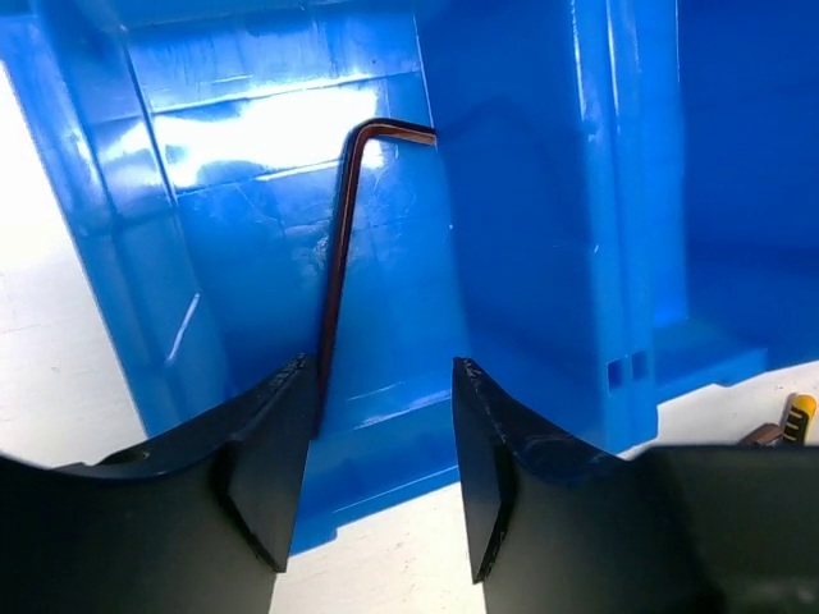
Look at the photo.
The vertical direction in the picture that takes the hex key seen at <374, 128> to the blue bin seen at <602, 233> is down.
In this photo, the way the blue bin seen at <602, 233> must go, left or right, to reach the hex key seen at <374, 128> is left.
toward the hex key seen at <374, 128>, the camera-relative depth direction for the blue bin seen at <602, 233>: farther
